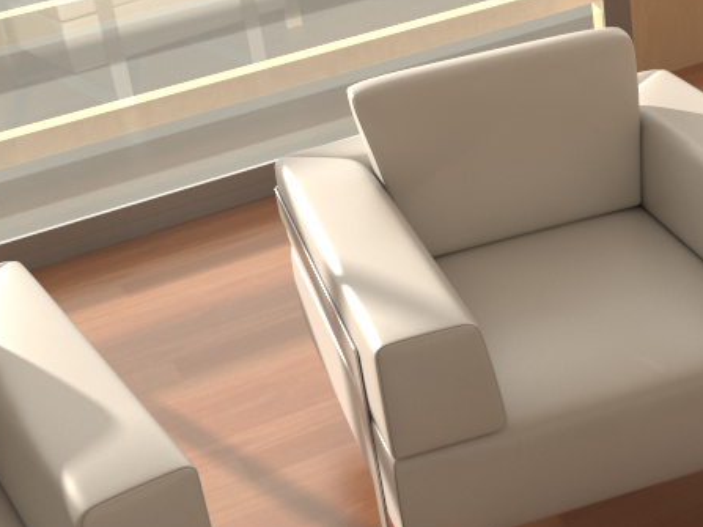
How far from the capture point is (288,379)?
320 centimetres

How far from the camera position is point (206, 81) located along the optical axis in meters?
3.98

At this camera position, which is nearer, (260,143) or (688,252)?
(688,252)

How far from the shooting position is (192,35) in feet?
12.9

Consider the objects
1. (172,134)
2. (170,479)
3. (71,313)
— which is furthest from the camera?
(172,134)

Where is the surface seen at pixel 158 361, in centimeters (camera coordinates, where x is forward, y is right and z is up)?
(338, -46, -23)

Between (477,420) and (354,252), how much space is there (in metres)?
0.39

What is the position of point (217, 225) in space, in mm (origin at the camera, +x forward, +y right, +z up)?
(4051, -382, 110)

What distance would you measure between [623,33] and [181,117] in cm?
162

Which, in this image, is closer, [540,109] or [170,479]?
[170,479]

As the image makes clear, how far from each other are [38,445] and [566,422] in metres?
0.80

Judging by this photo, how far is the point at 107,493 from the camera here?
1.86 m

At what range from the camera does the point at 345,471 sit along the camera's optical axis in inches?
112

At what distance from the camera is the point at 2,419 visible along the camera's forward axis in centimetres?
214

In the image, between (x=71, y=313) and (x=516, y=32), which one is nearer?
(x=71, y=313)

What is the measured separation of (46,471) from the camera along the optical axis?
1.96m

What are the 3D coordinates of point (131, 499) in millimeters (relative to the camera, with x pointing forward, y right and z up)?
(1860, -283, -304)

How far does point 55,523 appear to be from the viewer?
1.94m

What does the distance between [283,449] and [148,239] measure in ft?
4.14

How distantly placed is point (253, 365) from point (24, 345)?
1056mm

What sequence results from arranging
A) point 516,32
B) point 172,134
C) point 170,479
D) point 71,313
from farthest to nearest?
1. point 516,32
2. point 172,134
3. point 71,313
4. point 170,479

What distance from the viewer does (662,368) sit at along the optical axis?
2.26 m

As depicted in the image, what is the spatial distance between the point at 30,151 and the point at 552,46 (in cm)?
172
